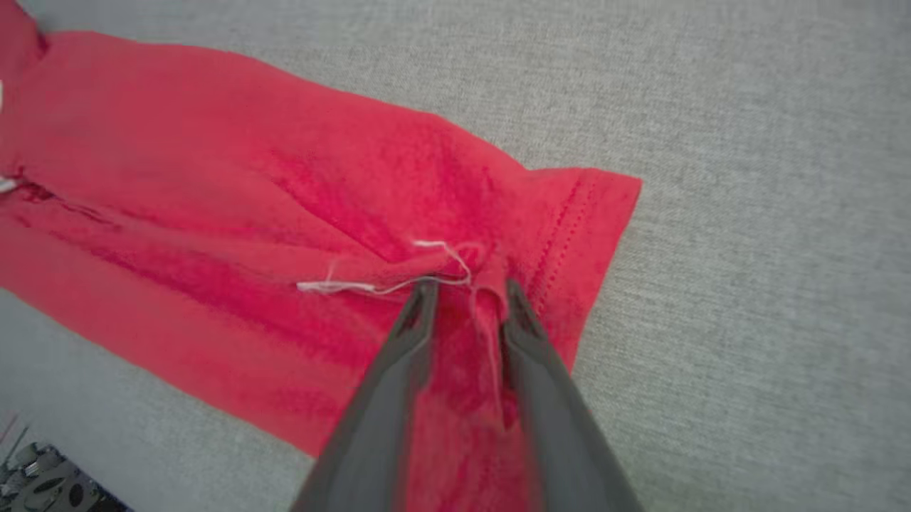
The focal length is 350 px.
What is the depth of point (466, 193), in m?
0.12
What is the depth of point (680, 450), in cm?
10.0
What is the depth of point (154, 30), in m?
0.19
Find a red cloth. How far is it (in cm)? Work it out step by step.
Pixel: (223, 176)
Endpoints: (220, 407), (322, 87)
Span in the image = √((322 - 220)² + (407 - 87)²) = 336 px
Physical span ≈ 13.5 cm
Distance = focal length · physical span / span in the image = 350 · 13.5 / 336 = 14.1 cm
